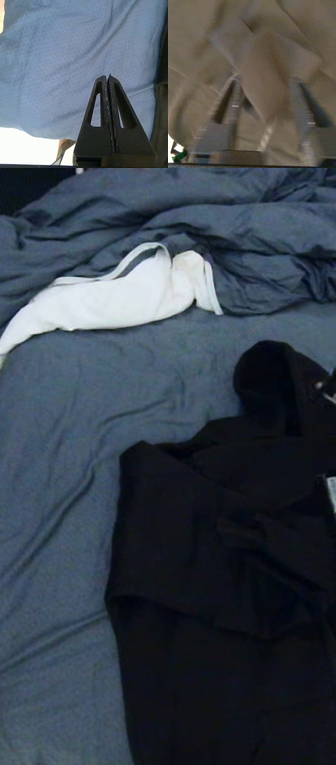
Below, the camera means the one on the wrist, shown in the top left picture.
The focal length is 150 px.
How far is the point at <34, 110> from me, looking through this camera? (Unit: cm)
around 28.9 centimetres
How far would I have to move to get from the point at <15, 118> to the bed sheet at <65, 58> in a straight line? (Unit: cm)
around 14.7 centimetres
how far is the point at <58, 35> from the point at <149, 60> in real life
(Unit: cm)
around 18.0 centimetres
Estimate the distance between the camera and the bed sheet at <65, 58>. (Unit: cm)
around 27.3 centimetres
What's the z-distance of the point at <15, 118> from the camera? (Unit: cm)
around 29.1 centimetres
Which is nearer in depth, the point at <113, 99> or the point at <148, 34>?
the point at <113, 99>
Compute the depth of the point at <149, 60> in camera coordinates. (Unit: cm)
around 29.4 centimetres
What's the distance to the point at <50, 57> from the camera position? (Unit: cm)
around 27.1 centimetres
